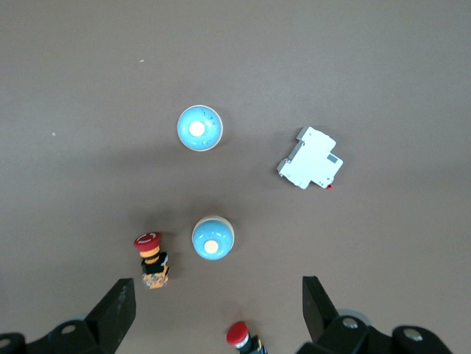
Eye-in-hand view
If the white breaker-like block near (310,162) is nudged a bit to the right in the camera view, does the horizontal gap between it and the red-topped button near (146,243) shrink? No
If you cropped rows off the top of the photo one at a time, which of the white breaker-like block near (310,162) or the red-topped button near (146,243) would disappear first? The white breaker-like block
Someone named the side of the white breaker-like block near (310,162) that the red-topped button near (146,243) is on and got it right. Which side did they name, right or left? Left
